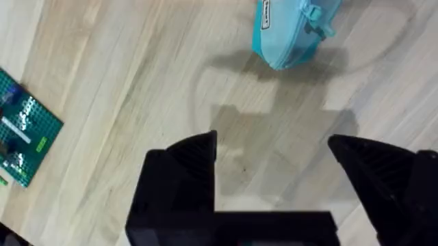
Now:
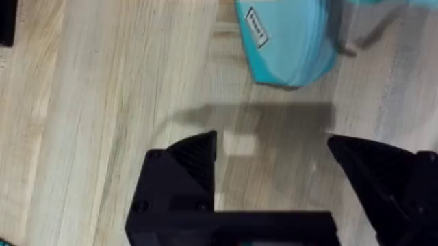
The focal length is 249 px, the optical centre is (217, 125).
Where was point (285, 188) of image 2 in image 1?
[258, 135]
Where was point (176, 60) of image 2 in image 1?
[207, 9]
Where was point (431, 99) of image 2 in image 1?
[391, 104]
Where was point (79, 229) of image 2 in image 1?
[103, 118]
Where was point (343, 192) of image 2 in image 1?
[299, 151]
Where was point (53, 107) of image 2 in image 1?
[100, 18]
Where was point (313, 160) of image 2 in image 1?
[286, 122]
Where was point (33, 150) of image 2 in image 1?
[78, 49]
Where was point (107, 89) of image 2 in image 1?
[146, 17]
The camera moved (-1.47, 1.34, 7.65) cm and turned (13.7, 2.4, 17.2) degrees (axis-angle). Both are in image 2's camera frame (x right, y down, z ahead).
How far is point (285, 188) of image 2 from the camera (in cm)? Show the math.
In image 1: (258, 135)
Lens distortion: small
Corrected for the turn = (258, 135) rotated by (-13.7, -2.4, -17.2) degrees = (259, 184)
Disparity in x = 259 - 285 = -26 px
Pixels from centre = 259 - 217 = 42 px
Depth = (focal length · move right - pixels from centre · move ahead) / disparity = (249 · (-1.47) - 42 · 7.65) / (-26) = (-366.03 - 321.3) / (-26) = -687.33 / (-26) = 26.4 cm
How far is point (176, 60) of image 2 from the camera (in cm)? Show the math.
In image 1: (207, 9)
Lens distortion: small
Corrected for the turn = (207, 9) rotated by (-13.7, -2.4, -17.2) degrees = (175, 83)
Disparity in y = 83 - 60 = 23 px
Pixels from centre = 83 - 125 = -42 px
Depth = (focal length · move down - pixels from centre · move ahead) / disparity = (249 · 1.34 - (-42) · 7.65) / 23 = (333.66 - (-321.3)) / 23 = 654.96 / 23 = 28.5 cm
